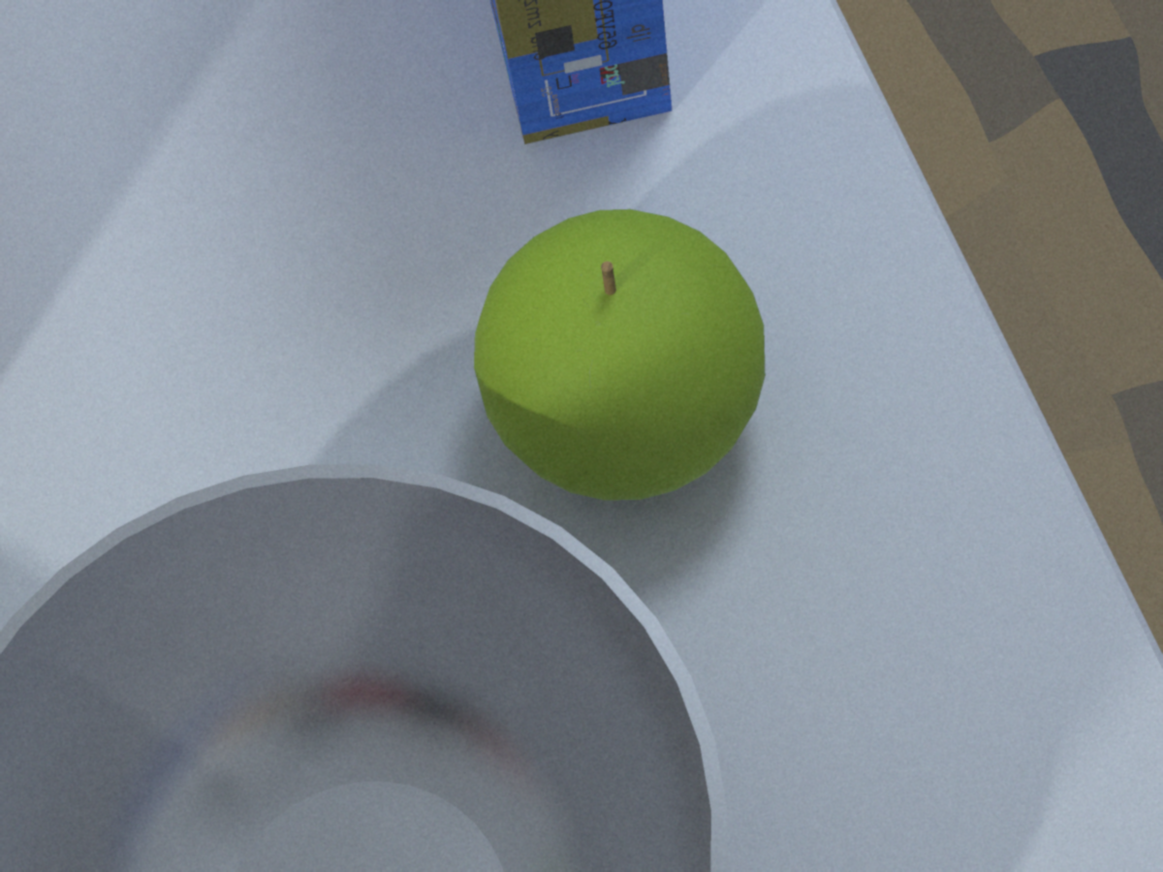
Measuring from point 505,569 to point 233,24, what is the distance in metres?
0.20

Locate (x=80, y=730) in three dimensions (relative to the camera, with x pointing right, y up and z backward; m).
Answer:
(-0.105, -0.062, -0.502)

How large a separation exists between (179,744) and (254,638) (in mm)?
28

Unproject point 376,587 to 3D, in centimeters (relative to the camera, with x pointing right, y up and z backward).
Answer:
(-4.4, -3.2, -51.2)

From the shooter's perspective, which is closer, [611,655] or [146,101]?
[611,655]

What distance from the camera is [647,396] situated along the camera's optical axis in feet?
1.65

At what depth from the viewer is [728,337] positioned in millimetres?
512

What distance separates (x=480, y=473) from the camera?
21.96 inches

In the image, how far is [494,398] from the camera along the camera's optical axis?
1.707 feet

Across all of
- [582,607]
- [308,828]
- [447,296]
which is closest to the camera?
[582,607]

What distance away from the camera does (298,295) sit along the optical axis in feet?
1.91

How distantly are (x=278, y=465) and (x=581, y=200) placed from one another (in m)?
0.10

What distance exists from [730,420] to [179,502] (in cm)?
11.9

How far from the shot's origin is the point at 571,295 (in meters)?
0.51

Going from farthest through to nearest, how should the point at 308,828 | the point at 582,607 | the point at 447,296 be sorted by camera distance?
the point at 447,296, the point at 308,828, the point at 582,607

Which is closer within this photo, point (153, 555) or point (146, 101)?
point (153, 555)

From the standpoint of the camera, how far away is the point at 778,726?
526mm

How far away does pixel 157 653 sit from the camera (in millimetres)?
508

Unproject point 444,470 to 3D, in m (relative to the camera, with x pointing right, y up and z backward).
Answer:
(-0.032, -0.008, -0.559)

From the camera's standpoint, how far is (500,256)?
58.2 cm

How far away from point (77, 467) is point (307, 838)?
11.1 centimetres

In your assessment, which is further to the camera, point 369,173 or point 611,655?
point 369,173

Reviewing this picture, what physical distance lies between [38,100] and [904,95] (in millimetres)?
880
